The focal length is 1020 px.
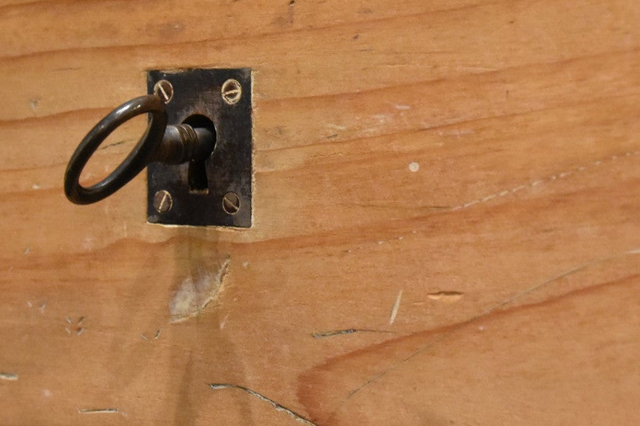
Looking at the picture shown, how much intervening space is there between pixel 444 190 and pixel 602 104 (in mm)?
46

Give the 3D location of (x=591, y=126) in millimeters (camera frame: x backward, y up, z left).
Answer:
(-246, 21, -66)

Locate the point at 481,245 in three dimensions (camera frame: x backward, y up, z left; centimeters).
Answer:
(-26, -1, -4)

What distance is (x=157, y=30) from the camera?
0.30 meters

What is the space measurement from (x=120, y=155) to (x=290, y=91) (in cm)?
6

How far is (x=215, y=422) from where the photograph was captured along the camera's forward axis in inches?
12.1

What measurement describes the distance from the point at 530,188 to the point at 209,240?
0.10 meters

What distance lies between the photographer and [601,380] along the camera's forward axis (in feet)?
0.83

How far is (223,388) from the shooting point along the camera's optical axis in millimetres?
304

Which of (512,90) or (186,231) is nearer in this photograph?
(512,90)

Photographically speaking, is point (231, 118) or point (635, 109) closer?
point (635, 109)

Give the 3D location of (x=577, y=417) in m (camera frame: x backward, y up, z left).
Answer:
(-0.26, -0.05, -0.06)

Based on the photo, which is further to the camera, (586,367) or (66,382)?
(66,382)

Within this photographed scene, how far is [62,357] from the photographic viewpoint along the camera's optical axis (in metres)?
0.33

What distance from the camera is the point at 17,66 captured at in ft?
1.05

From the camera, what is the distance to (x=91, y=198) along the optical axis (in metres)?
0.27

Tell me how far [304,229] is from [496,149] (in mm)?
61

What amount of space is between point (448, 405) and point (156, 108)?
0.11 meters

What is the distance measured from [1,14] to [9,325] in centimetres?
10

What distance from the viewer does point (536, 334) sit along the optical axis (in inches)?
10.2

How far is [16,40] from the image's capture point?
321 mm
